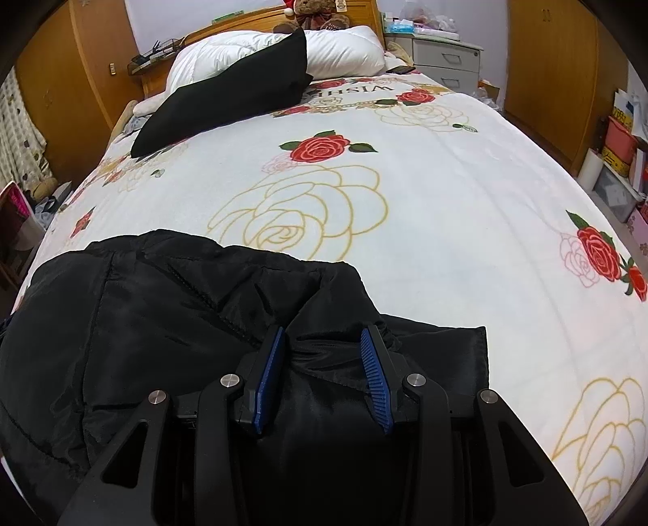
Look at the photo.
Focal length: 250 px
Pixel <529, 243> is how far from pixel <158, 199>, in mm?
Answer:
489
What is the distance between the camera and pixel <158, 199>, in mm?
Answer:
324
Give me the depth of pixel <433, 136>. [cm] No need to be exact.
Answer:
32
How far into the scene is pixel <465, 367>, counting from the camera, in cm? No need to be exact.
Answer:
11
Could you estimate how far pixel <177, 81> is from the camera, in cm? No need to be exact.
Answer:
62
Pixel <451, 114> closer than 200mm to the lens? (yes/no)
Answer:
No
